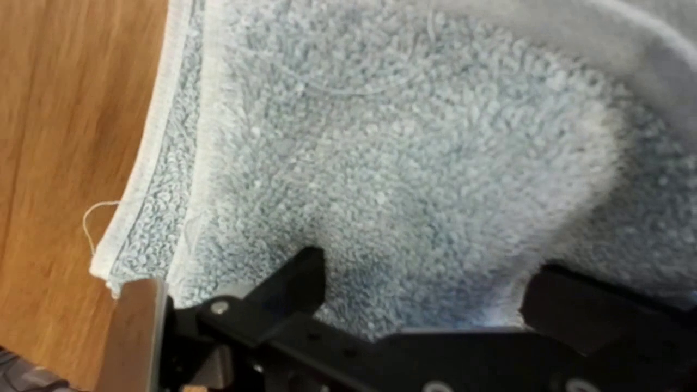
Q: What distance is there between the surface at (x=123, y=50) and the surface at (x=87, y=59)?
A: About 1.4 cm, straight-line.
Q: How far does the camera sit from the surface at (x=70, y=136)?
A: Its depth is about 14.5 cm.
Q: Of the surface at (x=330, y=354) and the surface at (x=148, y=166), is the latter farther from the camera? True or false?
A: True.
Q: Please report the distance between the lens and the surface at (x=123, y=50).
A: About 12.7 cm.
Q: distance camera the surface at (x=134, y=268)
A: The surface at (x=134, y=268) sits about 15.5 cm away.
